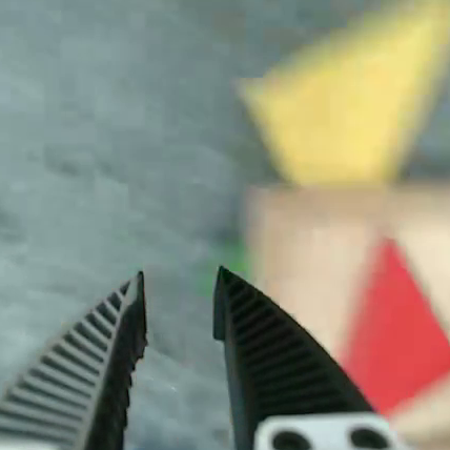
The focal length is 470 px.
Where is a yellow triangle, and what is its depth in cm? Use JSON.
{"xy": [353, 102], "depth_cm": 15.9}
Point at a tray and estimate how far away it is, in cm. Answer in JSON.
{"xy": [311, 240], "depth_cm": 17.5}
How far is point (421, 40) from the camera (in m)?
0.16
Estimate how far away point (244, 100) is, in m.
0.16
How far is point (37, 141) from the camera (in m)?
0.16
